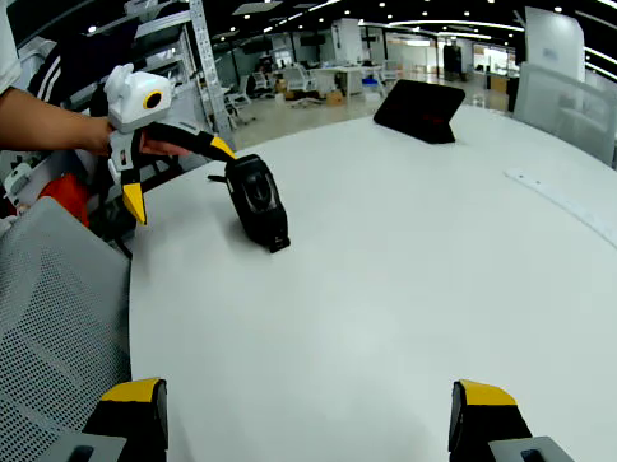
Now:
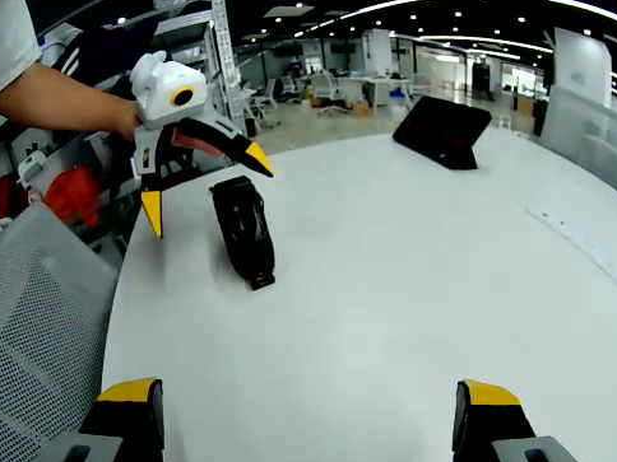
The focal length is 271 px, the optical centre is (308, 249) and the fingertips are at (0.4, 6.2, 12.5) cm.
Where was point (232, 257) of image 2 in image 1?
[247, 228]
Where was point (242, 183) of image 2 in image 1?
[251, 160]
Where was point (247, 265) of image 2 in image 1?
[263, 232]
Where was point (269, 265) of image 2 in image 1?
[283, 230]
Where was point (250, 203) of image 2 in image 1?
[263, 174]
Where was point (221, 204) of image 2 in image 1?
[234, 179]
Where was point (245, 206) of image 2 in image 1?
[260, 177]
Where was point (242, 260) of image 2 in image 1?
[258, 229]
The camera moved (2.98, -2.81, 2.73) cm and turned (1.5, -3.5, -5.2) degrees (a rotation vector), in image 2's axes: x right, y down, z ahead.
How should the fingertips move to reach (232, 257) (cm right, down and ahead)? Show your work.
In image 1: (247, 228)
Lens distortion: small
With the camera's turn undone = (247, 228) rotated by (-1.5, 3.5, 5.2) degrees = (266, 231)
Shift in x = 266 − 232 = 34 px
Pixels from centre = 266 − 308 = -42 px
Depth = (focal length × move right − pixels from centre × move ahead) ÷ shift = (271 × 2.98 − (-42) × 2.73) ÷ 34 = (807.58 − (-114.66)) ÷ 34 = 922.24 ÷ 34 = 27.1 cm
Right of the camera ≈ -7.9 cm
Down from the camera ≈ 0.8 cm
Offset = (right, down, depth) − fingertips = (-7.9, 0.8, 27.1) − (0.4, 6.2, 12.5) = (-8.3, -5.4, 14.6) cm
Between the fingers? no
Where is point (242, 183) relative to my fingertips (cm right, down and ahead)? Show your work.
In image 1: (251, 160)
Lens distortion: small
With the camera's turn undone = (251, 160) rotated by (-1.5, 3.5, 5.2) degrees = (276, 165)
Shift in x = 276 − 242 = 34 px
Pixels from centre = 276 − 308 = -32 px
Depth = (focal length × move right − pixels from centre × move ahead) ÷ shift = (271 × 2.98 − (-32) × 2.73) ÷ 34 = (807.58 − (-87.36)) ÷ 34 = 894.94 ÷ 34 = 26.3 cm
Right of the camera ≈ -6.7 cm
Down from the camera ≈ -6.7 cm
Offset = (right, down, depth) − fingertips = (-6.7, -6.7, 26.3) − (0.4, 6.2, 12.5) = (-7.1, -12.9, 13.8) cm
Between the fingers? no
